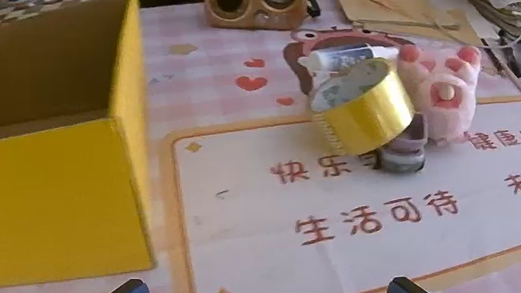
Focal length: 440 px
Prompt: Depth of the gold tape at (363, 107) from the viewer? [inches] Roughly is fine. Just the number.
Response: 12

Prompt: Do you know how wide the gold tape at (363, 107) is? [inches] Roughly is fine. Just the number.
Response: 3

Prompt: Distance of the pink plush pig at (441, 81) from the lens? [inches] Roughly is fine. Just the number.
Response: 14

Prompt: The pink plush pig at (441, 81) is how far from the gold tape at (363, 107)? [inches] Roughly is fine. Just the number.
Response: 4

